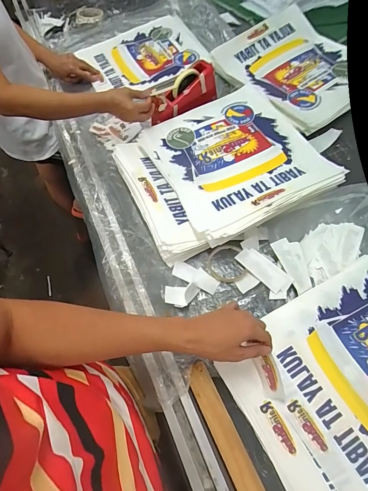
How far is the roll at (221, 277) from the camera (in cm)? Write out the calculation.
Opposite edges: (208, 270), (246, 270)
Real size ≈ 7.9 cm
Size in pixels = 246 - 208 = 38 px
Focal length ≈ 310 px
Depth = focal length * real size / size in pixels = 310 * 7.9 / 38 = 64.4 cm
